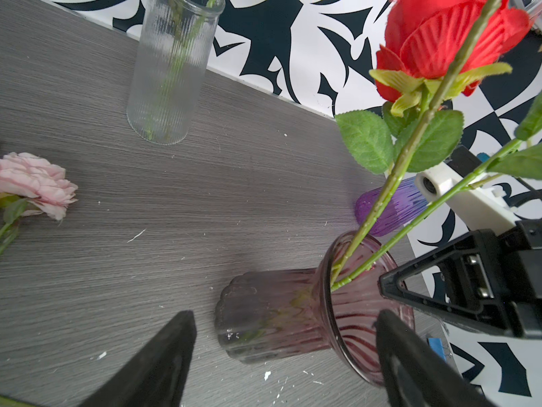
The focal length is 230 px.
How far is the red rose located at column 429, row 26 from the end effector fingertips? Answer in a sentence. The Euclidean distance from the gripper fingertips to the red rose located at column 429, row 26 is 16.2 centimetres.
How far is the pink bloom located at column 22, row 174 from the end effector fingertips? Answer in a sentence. The Euclidean distance from the gripper fingertips to the pink bloom located at column 22, row 174 is 26.4 centimetres.
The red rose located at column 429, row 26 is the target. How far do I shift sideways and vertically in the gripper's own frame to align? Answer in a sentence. The in-plane displacement from the gripper axis to the red rose located at column 429, row 26 amounts to 8.2 centimetres right and 10.9 centimetres up.
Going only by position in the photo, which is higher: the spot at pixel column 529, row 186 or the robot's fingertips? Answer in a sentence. In the photo, the spot at pixel column 529, row 186 appears higher than the robot's fingertips.
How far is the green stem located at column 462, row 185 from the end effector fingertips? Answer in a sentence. The Euclidean distance from the gripper fingertips to the green stem located at column 462, row 185 is 16.2 centimetres.
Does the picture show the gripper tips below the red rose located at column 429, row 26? Yes.
